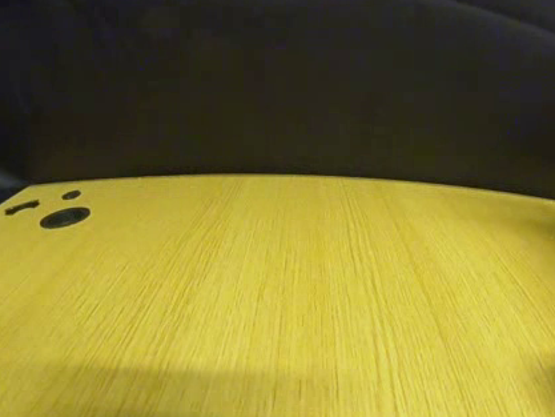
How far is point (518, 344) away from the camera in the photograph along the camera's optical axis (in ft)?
0.70

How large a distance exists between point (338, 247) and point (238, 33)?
251 mm

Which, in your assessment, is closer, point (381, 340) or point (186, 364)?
point (186, 364)

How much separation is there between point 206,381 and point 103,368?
56 millimetres

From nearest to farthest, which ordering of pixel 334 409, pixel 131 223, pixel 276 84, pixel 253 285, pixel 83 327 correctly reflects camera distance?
1. pixel 334 409
2. pixel 83 327
3. pixel 253 285
4. pixel 131 223
5. pixel 276 84

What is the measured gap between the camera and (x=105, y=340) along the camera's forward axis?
0.687 feet

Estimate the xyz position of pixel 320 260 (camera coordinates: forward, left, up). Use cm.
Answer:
(30.4, -3.1, -4.2)

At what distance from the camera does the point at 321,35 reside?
1.262 ft

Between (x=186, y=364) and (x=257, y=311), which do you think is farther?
(x=257, y=311)

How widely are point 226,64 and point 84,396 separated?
0.36 meters

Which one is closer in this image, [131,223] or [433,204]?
[131,223]

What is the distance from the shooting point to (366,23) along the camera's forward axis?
1.224 ft

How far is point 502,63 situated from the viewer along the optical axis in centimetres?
37.7

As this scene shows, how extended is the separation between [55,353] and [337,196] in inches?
12.74

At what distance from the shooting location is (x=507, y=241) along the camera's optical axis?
35.9 centimetres

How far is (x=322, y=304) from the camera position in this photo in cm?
24.9

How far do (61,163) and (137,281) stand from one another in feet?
0.98

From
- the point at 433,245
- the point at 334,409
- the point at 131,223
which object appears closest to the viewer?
the point at 334,409

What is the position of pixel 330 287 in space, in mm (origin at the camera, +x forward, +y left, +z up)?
(269, -35, -56)

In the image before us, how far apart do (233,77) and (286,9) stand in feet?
0.32

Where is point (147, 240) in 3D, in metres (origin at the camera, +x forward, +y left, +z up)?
(0.338, 0.106, -0.027)

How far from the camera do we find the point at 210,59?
0.40 meters

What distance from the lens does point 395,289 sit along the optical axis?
10.57 inches
